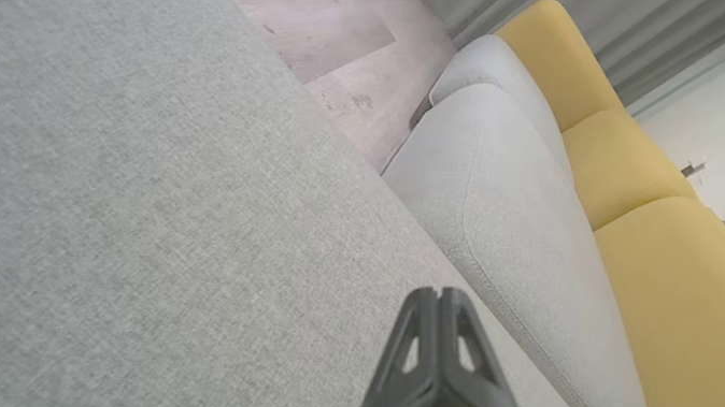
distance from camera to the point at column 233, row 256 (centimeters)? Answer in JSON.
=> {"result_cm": 21.2}
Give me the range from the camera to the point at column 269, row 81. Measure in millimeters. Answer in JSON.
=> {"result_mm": 343}
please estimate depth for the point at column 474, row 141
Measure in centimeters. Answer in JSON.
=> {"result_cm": 94.2}
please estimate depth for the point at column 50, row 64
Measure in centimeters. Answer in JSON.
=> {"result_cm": 20.4}
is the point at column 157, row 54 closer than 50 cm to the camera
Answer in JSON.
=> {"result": true}
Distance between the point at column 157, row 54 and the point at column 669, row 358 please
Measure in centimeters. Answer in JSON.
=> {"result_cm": 105.0}
